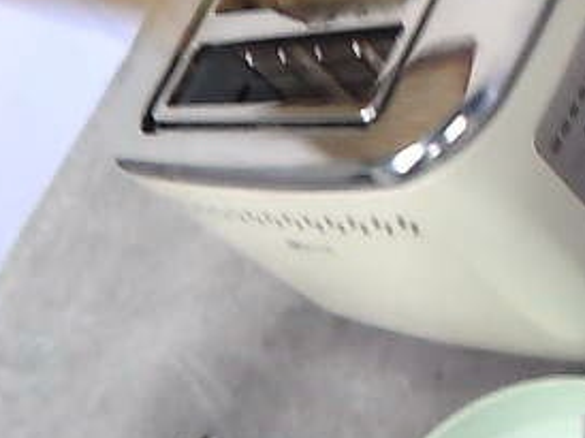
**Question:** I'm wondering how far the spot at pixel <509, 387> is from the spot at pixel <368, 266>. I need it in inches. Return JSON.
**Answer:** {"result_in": 3.5}

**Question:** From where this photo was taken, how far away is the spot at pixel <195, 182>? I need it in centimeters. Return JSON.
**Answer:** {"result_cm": 43.2}

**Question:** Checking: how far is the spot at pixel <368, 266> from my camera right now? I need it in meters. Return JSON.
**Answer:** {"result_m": 0.425}

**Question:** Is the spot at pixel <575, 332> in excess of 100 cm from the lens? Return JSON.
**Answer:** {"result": false}

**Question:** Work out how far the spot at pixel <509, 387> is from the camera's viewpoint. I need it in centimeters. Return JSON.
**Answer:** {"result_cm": 43.8}

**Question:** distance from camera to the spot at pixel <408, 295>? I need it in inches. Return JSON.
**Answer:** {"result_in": 17.5}

